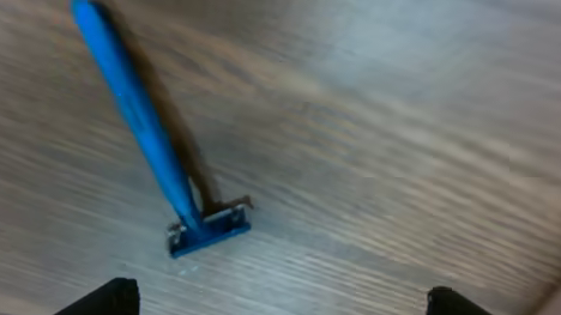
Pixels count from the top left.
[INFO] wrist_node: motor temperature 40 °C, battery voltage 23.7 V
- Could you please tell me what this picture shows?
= The picture shows a blue razor lying on a brown surface with a streaky, wood-like grain, with the black tips of a gripper visible at the bottom edge.
- Give me the direct distance from the spot at (x=552, y=68) to the spot at (x=538, y=101). Use millimetres. Number only.
= 14
- Report the depth value at the spot at (x=131, y=224). Use millimetres. Number only.
= 184
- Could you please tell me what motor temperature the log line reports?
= The reported motor temperature is 40 °C.
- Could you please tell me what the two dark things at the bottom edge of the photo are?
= They are the tips of the gripper's fingers.
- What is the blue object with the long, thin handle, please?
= It is a razor.
- Which is nearest the camera out of the spot at (x=446, y=254) and the blue razor at (x=154, y=145)?
= blue razor at (x=154, y=145)
